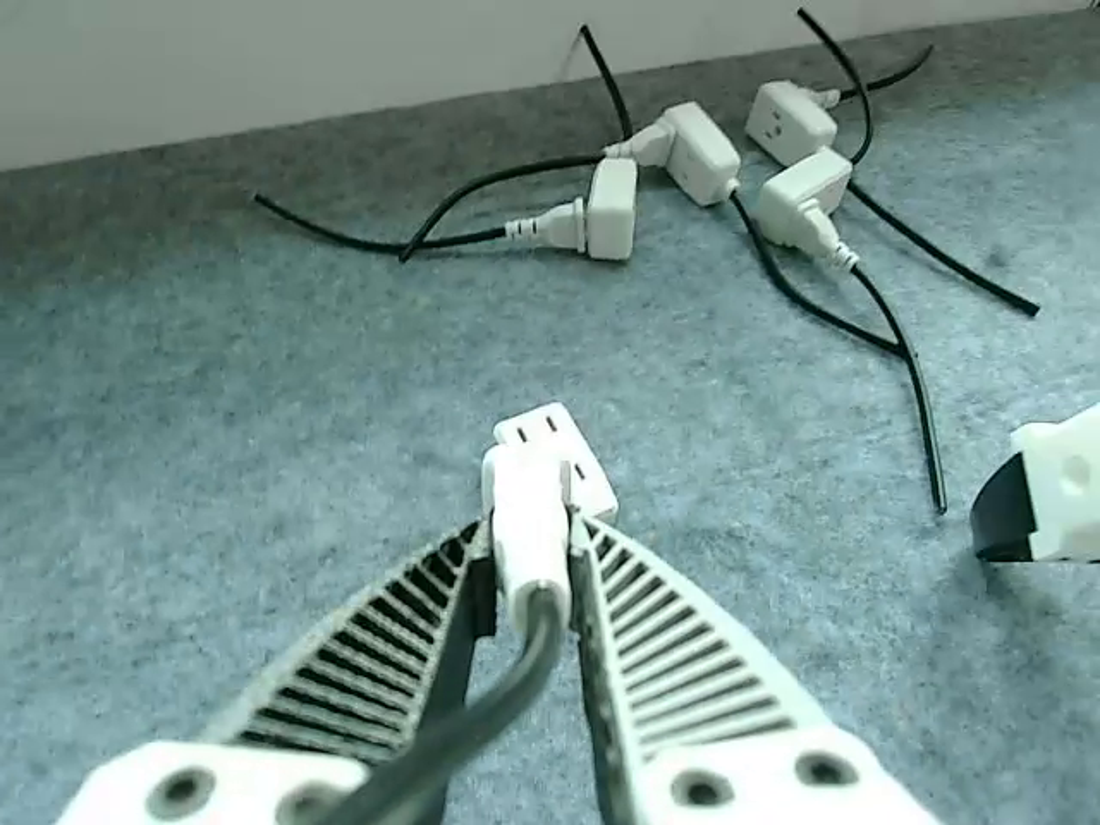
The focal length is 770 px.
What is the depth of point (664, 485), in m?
0.29
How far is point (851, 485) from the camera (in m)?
0.29
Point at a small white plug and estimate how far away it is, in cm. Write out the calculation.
Location: (800, 198)
Opposite edges: (756, 215), (833, 209)
Size in pixels = √((833 - 756)² + (215 - 209)²) = 77 px
Actual size ≈ 3.9 cm
Distance from the camera = focal length · actual size / size in pixels = 770 · 3.9 / 77 = 39.0 cm
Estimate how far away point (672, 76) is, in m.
0.49
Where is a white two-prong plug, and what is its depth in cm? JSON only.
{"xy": [681, 141], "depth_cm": 39.2}
